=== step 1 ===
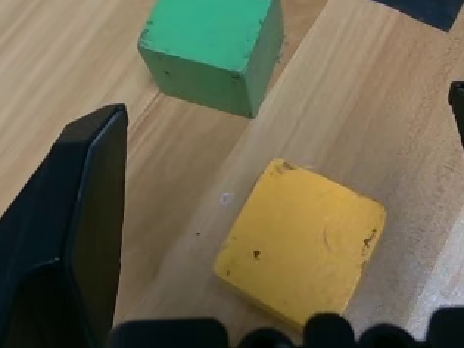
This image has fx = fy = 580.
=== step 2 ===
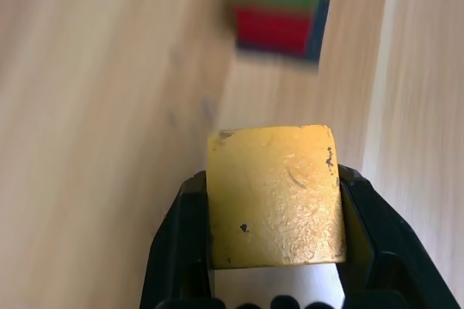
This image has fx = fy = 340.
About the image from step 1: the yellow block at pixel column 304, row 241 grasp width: 4 centimeters
